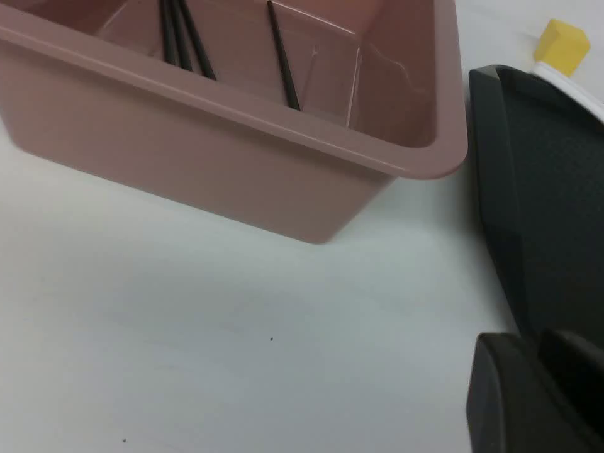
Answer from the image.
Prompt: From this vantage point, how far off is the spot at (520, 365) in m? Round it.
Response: Around 0.10 metres

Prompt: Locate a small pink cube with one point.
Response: I can't answer that: there isn't a small pink cube in the photo.

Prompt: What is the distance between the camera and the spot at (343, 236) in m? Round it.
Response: Around 0.33 metres

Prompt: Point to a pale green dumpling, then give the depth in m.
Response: I can't see the pale green dumpling here.

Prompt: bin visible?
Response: Yep

